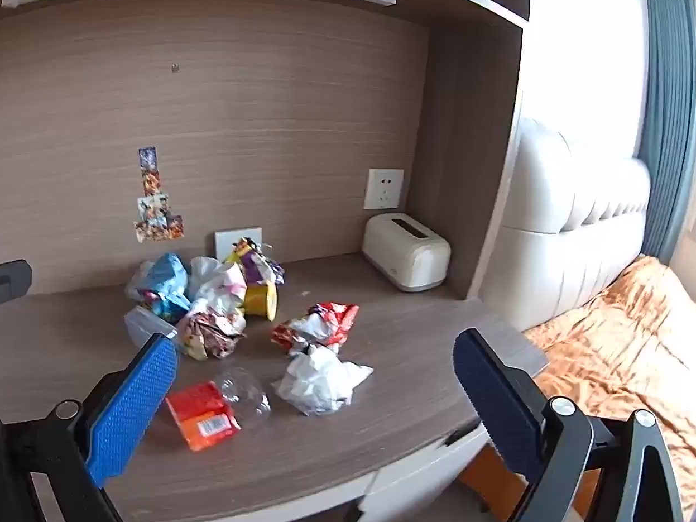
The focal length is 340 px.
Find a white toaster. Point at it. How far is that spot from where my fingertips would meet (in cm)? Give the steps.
Where the fingertips would meet: at (317, 336), depth ≈ 12.9 cm
White toaster: at (409, 254), depth ≈ 58.3 cm
Ahead = object depth - fingertip depth = 58.3 - 12.9 = 45.4 cm
Right of the fingertips ≈ 16.6 cm
Down from the fingertips ≈ -1.4 cm
Distance = √(ahead² + right² + down²) = √(45.4² + 16.6² + (-1.4)²) = 48.4 cm
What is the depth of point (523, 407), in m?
0.067
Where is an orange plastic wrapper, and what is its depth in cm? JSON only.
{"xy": [205, 418], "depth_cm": 30.3}
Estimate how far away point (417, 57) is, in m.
0.587
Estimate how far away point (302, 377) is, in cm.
36.2
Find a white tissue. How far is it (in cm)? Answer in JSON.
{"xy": [316, 383], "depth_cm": 35.6}
